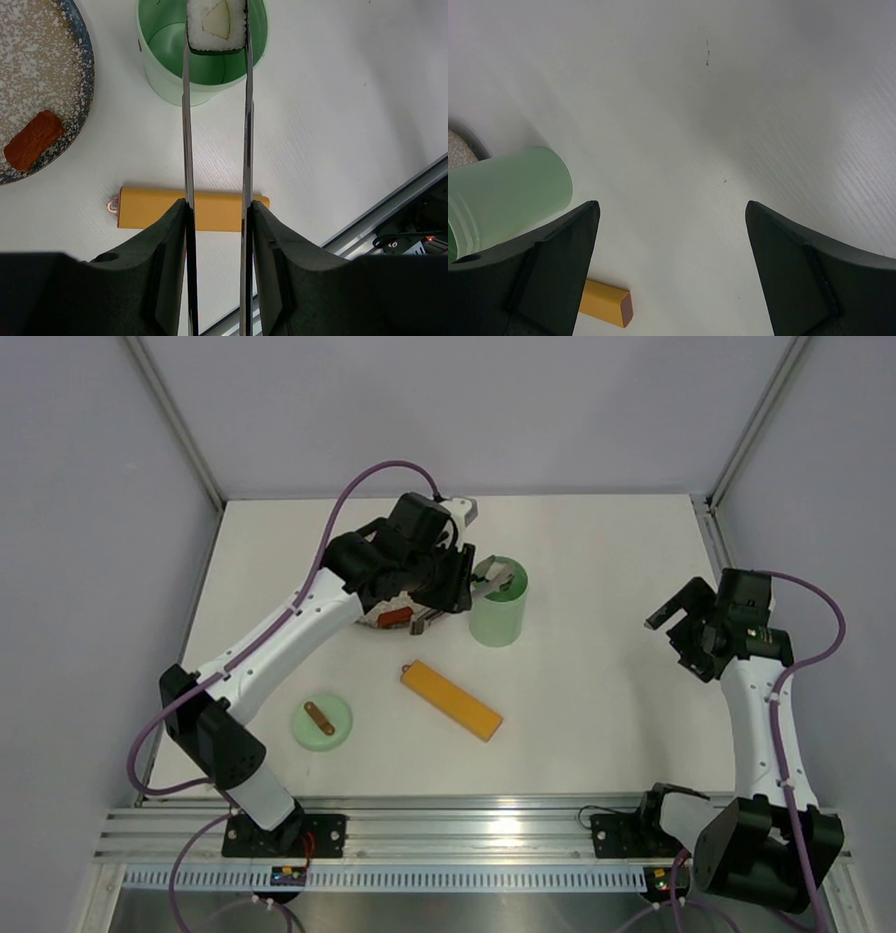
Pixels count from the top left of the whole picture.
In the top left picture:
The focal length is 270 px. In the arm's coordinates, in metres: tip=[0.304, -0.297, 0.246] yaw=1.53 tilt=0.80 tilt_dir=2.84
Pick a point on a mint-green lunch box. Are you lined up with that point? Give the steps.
Mint-green lunch box: pixel (150, 63)
Going straight down, the gripper lands at: (179, 167)
Gap right in the image: about -0.036 m
Gap up in the image: about 0.099 m
Image right, in the arm's axes = (cos(yaw), sin(yaw)) = (cos(1.53), sin(1.53)) = (0.041, 0.999)
Image up, in the arm's axes = (-sin(yaw), cos(yaw)) = (-0.999, 0.041)
Move = gap right * image right + gap up * image up = -0.036 * (0.041, 0.999) + 0.099 * (-0.999, 0.041) = (-0.100, -0.032) m
Goal = tip + move = (0.304, -0.297) + (-0.100, -0.032) = (0.204, -0.329) m
Length of the move = sqrt((-0.100)^2 + (-0.032)^2) = 0.105 m
Lined up (within 0.02 m)? 0.105 >= 0.02, so no
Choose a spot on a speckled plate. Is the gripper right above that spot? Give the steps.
Speckled plate: pixel (63, 91)
Going straight down, the gripper lands at: (179, 167)
Gap right in the image: about -0.136 m
Gap up in the image: about 0.093 m
Image right, in the arm's axes = (cos(yaw), sin(yaw)) = (cos(1.53), sin(1.53)) = (0.041, 0.999)
Image up, in the arm's axes = (-sin(yaw), cos(yaw)) = (-0.999, 0.041)
Move = gap right * image right + gap up * image up = -0.136 * (0.041, 0.999) + 0.093 * (-0.999, 0.041) = (-0.098, -0.132) m
Goal = tip + move = (0.304, -0.297) + (-0.098, -0.132) = (0.206, -0.429) m
Length of the move = sqrt((-0.098)^2 + (-0.132)^2) = 0.164 m
Lined up (within 0.02 m)? 0.164 >= 0.02, so no
